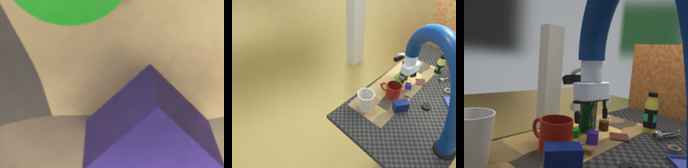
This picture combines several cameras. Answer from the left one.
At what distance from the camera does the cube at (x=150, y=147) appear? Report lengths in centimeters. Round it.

14cm

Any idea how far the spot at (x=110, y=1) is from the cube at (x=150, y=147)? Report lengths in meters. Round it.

0.04m

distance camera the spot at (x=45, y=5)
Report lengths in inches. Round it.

5in

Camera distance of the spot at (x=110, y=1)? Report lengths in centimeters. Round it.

13cm

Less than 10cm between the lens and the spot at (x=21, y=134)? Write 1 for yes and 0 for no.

0

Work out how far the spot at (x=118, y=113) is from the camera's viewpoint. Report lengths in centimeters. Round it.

15cm

